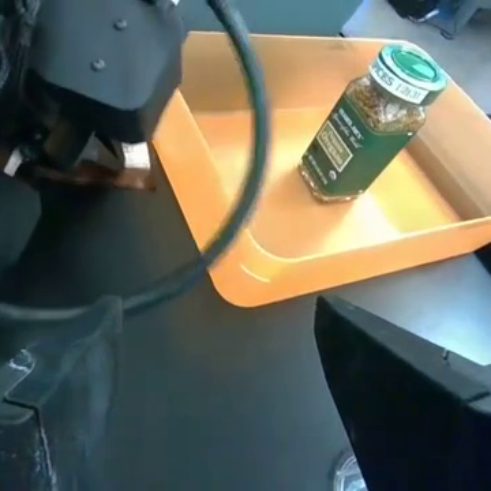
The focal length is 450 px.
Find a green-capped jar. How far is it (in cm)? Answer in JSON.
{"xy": [375, 117], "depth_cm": 27.6}
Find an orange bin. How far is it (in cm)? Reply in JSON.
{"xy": [460, 190], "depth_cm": 36.8}
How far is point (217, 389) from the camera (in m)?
0.235
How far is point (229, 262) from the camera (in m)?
0.241
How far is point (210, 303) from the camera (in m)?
0.264
